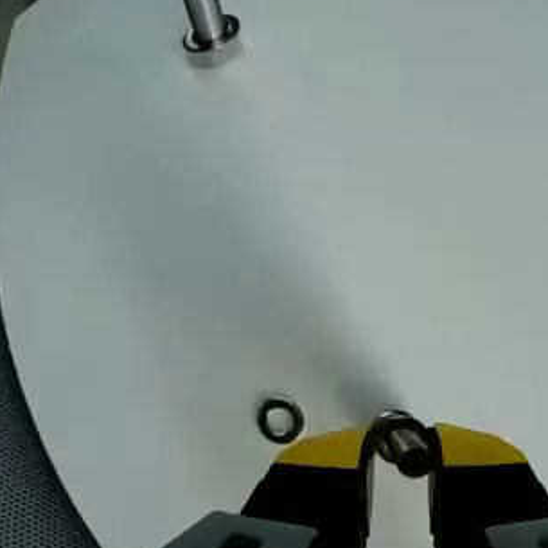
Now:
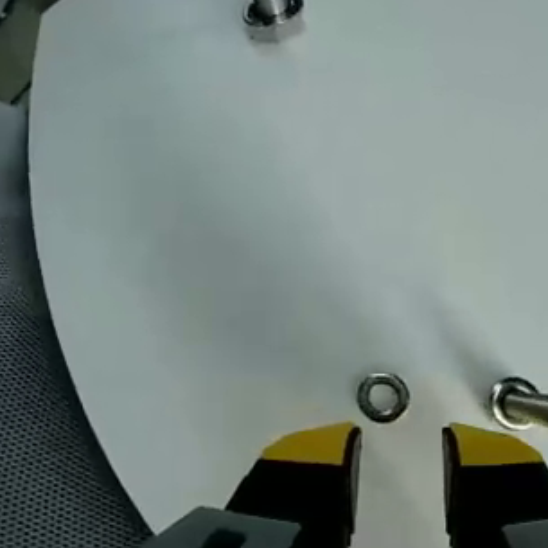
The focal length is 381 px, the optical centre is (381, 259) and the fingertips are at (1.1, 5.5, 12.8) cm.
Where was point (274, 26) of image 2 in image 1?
[211, 51]
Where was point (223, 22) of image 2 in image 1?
[164, 47]
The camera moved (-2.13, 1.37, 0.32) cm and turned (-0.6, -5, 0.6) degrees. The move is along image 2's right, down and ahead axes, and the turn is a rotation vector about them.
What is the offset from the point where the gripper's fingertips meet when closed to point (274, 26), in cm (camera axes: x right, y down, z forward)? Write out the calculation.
Same point in image 1: (211, 51)
Lens distortion: too large to triangulate
Estimated depth ≈ 18.0 cm
Right of the camera ≈ -6.1 cm
Down from the camera ≈ -13.3 cm
From the fingertips = (right, down, depth) - fingertips = (-6.1, -13.3, 18.0) - (1.1, 5.5, 12.8) = (-7.2, -18.8, 5.2) cm
Between the fingers? no
